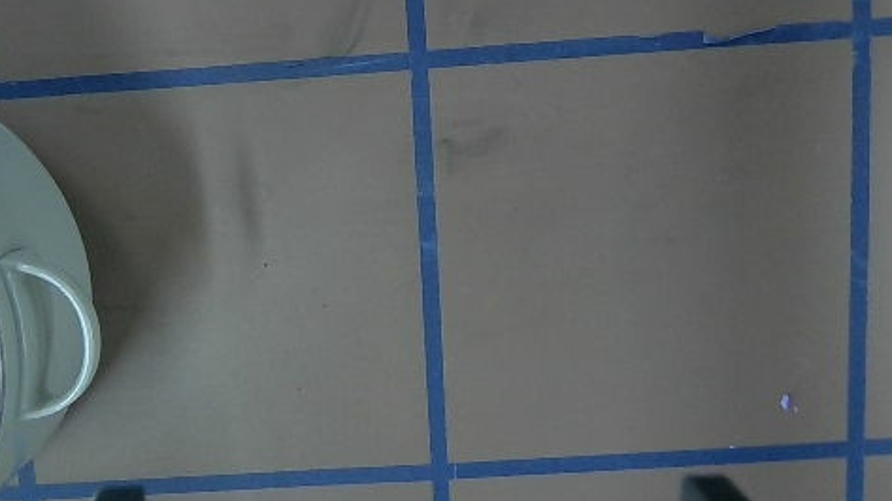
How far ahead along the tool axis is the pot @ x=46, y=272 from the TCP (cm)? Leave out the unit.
21.0

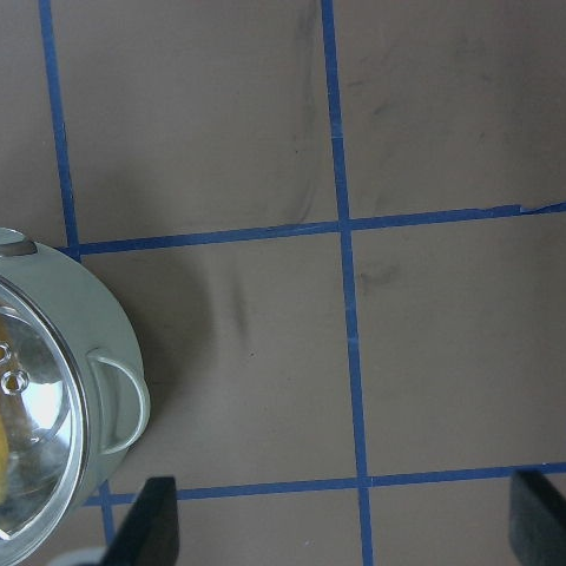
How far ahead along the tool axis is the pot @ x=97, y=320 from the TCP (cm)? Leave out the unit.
23.6

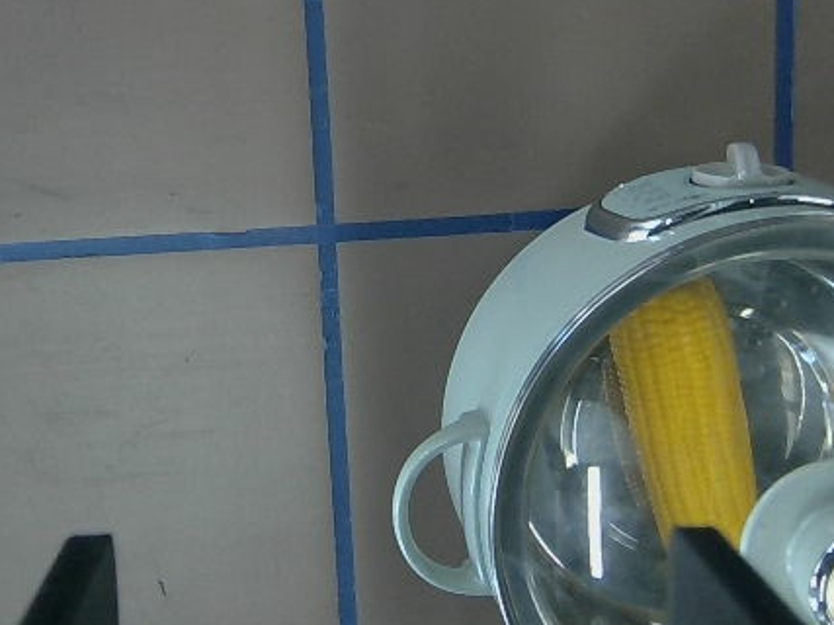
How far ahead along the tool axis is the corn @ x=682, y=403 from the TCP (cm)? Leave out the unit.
23.1

